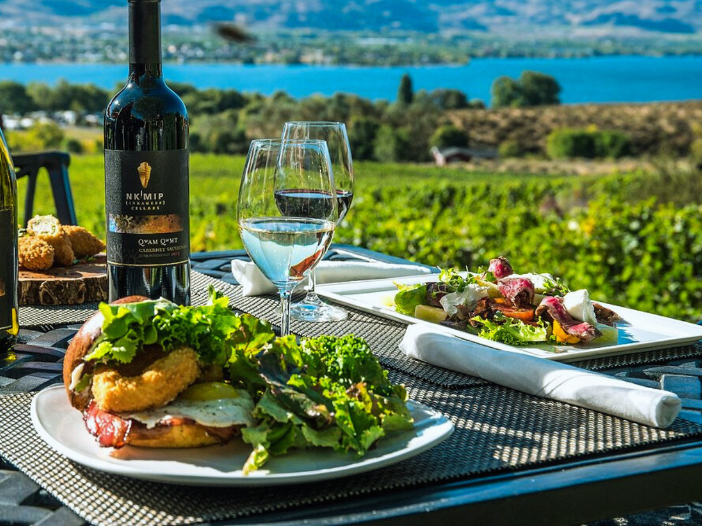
Guess the length of the white round plate at (x=226, y=456). No need to be exact. Don't use digits. Answer: Two hundred seventy-six millimetres
Tell me how far into the scene the rolled white napkin at (x=543, y=377) sits, measured from the camera. No need to be exact. Don't use digits. Answer: One thousand one hundred twenty-five millimetres
If you measured the rolled white napkin at (x=543, y=377) with a tape, what would you get along its longest side? No need to be exact. Don't use digits. Answer: Two hundred twenty-seven millimetres
